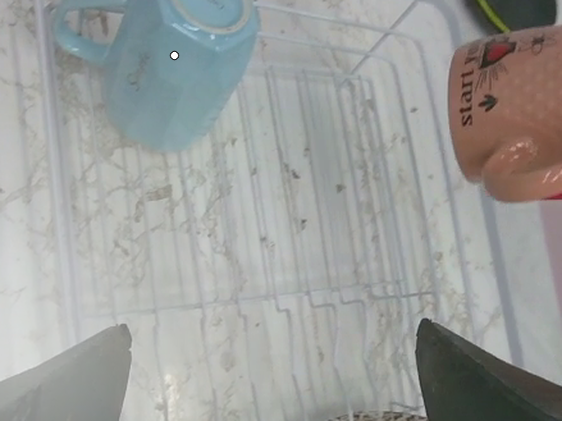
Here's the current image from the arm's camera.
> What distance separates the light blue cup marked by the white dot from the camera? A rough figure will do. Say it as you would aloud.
Two hundred seventy millimetres.
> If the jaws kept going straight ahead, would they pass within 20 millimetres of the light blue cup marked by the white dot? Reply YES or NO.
NO.
